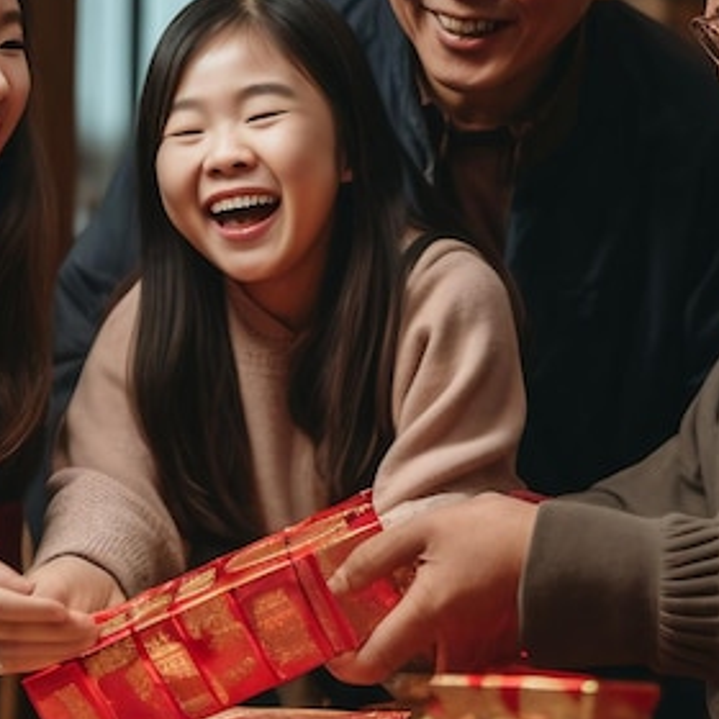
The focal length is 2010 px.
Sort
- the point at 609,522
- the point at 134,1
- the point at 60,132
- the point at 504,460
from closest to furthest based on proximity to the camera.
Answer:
the point at 609,522
the point at 504,460
the point at 60,132
the point at 134,1

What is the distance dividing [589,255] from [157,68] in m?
0.54

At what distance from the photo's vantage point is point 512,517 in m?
1.27

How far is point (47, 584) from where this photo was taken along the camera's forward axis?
5.05 ft

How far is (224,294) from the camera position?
1.78 metres

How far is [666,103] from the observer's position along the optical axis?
2.18m

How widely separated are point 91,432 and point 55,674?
39 cm

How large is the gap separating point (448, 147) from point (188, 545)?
2.00ft

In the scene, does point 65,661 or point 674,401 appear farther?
point 674,401

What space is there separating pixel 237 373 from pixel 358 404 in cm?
12

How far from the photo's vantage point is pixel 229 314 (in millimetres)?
1779

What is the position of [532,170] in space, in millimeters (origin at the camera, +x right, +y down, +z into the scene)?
(182, -198, 2105)

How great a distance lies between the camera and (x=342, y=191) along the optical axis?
5.82ft

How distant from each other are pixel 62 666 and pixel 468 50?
897 mm

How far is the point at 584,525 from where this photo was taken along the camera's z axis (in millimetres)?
1237

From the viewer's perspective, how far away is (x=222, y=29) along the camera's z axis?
1.75m

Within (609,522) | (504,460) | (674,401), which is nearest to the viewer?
(609,522)

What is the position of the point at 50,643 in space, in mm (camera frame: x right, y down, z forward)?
(-207, 190, 1356)

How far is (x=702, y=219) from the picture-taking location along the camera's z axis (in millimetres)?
2131

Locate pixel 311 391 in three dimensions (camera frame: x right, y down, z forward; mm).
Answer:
(-41, 27, 1729)

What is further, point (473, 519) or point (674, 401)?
point (674, 401)

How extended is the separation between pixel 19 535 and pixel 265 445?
291mm

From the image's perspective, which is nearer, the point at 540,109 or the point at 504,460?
the point at 504,460
